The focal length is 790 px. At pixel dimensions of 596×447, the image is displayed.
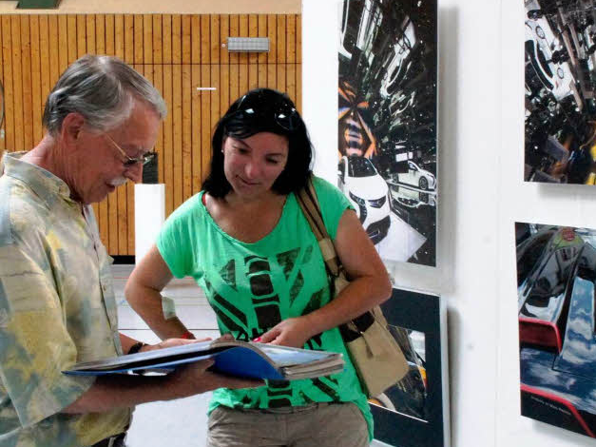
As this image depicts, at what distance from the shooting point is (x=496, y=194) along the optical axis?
248 centimetres

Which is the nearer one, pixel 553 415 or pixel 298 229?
pixel 298 229

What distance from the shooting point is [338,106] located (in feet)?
9.90

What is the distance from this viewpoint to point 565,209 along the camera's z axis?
89.6 inches

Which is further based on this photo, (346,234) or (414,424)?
(414,424)

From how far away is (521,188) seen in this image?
2400 millimetres

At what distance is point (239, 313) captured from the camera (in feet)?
6.50

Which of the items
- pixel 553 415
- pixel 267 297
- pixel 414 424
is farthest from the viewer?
pixel 414 424

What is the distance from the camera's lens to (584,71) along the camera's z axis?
7.11 ft

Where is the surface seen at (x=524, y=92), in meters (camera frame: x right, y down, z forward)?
(0.68, -0.39, 2.35)

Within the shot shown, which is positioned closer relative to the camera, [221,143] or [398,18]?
[221,143]

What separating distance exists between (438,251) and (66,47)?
9943 millimetres

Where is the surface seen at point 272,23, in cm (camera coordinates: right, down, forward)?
(-35, -277, 1104)

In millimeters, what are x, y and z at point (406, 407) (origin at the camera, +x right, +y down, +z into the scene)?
(390, 662, 2833)

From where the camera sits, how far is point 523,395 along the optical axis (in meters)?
2.41

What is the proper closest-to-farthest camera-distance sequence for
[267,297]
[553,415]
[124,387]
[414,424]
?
1. [124,387]
2. [267,297]
3. [553,415]
4. [414,424]

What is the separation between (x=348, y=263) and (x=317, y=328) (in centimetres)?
19

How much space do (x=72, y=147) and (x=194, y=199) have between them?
728 millimetres

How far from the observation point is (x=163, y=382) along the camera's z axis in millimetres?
1329

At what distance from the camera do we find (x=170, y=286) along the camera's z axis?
9880mm

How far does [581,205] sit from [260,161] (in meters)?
0.95

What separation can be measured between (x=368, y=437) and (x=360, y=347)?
0.75 ft

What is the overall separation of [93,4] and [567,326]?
10.5 m
